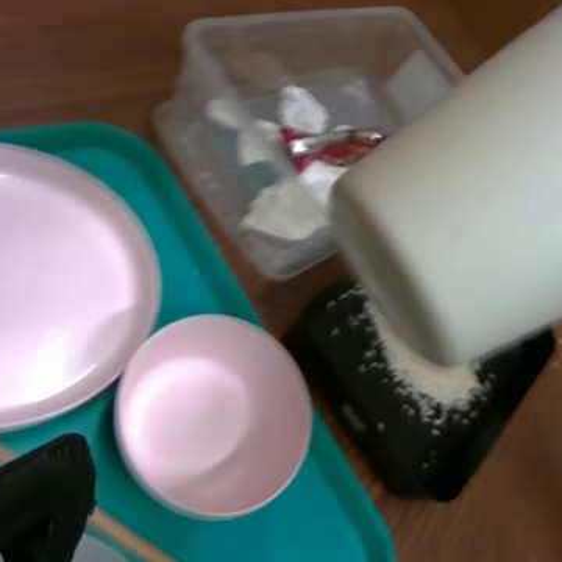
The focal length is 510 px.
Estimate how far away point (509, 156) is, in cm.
10.0
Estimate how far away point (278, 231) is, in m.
0.429
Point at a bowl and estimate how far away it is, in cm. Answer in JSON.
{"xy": [214, 411], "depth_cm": 32.7}
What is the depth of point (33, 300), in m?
0.316
